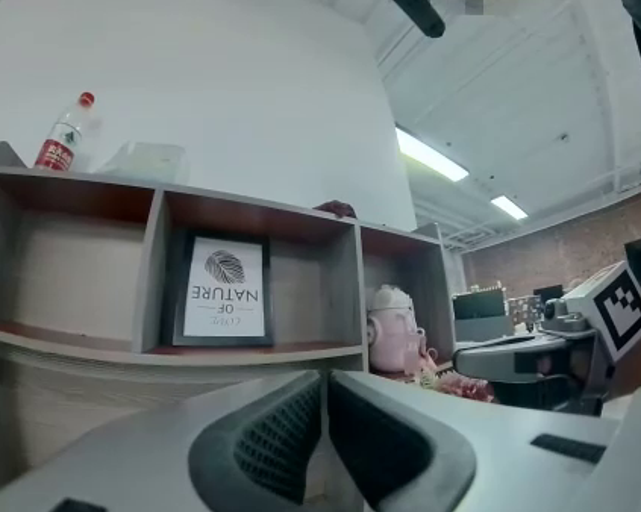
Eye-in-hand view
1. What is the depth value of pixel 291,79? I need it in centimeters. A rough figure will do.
62 cm
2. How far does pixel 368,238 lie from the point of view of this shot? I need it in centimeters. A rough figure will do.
46 cm
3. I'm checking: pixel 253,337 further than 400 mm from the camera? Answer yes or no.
no
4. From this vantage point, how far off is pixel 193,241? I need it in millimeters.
367 mm
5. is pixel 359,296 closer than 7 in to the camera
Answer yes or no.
no
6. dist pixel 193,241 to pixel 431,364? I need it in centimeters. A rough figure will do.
49 cm
